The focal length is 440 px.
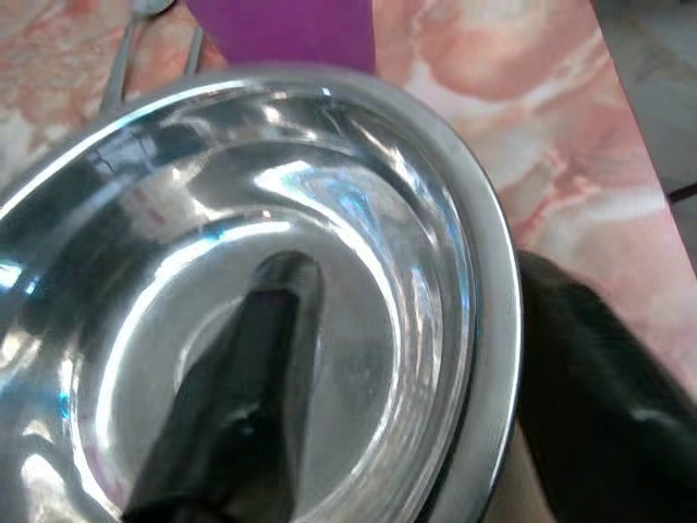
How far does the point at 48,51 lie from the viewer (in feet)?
0.90

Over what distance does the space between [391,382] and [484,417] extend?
5.1 cm

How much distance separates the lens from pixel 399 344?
0.381ft

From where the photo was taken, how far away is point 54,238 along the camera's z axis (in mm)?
142

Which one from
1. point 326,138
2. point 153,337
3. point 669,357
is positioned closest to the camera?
point 669,357

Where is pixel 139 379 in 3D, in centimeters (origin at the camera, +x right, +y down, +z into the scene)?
(-6.6, 4.0, 14.3)

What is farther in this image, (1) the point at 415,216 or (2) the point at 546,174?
(2) the point at 546,174

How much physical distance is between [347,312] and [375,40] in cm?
12.5

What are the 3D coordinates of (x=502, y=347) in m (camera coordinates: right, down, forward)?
(0.025, 0.014, 0.068)

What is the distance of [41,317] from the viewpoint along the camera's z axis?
0.14 meters

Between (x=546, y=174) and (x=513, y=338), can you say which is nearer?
(x=513, y=338)

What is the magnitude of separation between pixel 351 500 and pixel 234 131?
0.11 metres

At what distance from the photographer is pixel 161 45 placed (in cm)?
23.6

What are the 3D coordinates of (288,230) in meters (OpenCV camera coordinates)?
(-0.019, -0.009, 0.149)

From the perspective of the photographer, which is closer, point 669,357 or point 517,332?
point 517,332

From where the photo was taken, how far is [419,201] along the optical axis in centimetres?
10.7

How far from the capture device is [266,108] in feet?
0.42

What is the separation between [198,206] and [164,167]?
17 mm

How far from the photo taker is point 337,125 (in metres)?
0.12

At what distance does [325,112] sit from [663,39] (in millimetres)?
1273

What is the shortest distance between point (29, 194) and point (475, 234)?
0.439 ft

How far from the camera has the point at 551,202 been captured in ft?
0.43

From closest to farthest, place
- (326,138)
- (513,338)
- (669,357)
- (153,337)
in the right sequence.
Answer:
(513,338)
(669,357)
(326,138)
(153,337)
